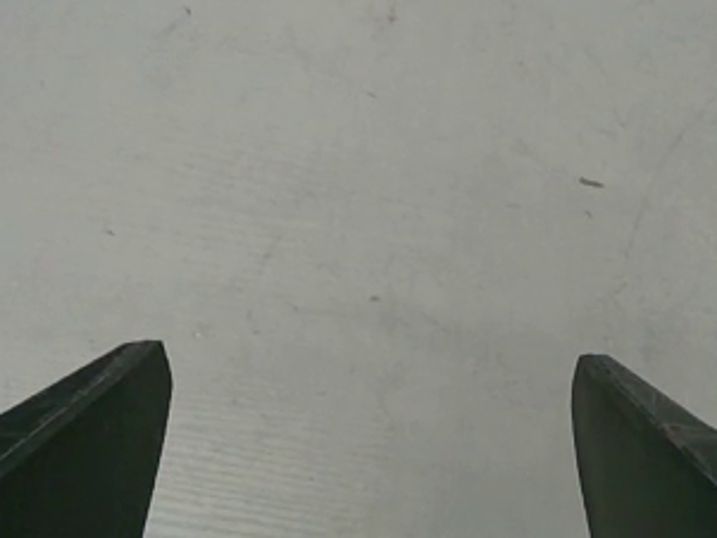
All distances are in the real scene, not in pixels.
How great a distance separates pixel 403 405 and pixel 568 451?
71mm

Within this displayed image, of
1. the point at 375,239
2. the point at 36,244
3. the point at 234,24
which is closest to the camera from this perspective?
the point at 36,244

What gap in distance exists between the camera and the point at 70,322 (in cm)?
36.1

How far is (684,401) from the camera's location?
402 millimetres

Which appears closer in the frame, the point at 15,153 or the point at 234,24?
the point at 15,153

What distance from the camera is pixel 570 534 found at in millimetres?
369

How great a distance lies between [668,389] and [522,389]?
68 mm

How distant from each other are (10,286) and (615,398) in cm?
29.4

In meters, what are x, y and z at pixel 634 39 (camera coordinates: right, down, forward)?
(0.142, -0.118, 0.475)

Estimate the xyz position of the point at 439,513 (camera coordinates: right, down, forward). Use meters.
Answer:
(0.032, 0.094, 0.362)

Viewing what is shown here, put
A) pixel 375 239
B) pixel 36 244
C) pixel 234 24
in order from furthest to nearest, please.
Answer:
pixel 234 24 → pixel 375 239 → pixel 36 244

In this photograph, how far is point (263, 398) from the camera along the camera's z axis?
1.197ft

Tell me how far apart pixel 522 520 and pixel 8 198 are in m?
0.239

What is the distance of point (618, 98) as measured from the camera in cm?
45.8

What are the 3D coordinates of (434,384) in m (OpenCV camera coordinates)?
(0.031, 0.047, 0.382)

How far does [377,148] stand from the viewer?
41.8 cm

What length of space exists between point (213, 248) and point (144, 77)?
0.279ft

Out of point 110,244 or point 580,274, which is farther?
point 580,274

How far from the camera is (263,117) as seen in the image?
1.353 feet

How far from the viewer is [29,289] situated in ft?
1.189

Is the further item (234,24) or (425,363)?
(234,24)

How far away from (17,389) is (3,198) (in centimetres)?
7.8

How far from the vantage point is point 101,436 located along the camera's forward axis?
0.396ft
